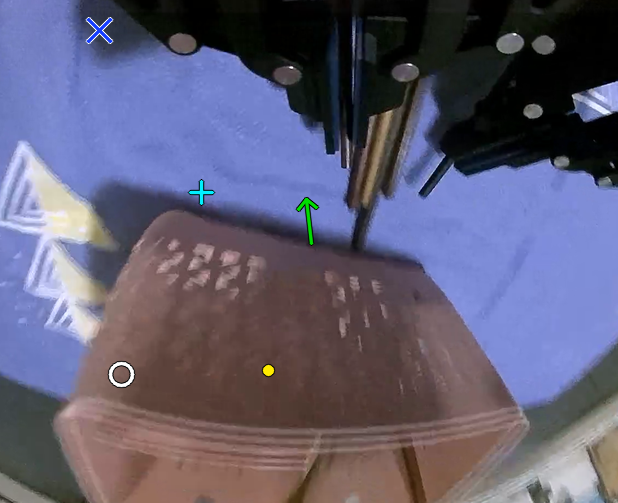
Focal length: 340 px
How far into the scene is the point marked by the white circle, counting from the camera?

Approximately 77 millimetres.

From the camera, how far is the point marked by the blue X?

Estimated at 97 millimetres.

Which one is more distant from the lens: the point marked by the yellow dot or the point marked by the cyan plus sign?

Looks like the point marked by the cyan plus sign.

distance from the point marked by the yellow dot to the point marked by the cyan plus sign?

approx 87 millimetres

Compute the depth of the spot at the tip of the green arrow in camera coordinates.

156 millimetres from the camera.

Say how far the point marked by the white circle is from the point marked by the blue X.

129 millimetres or so.

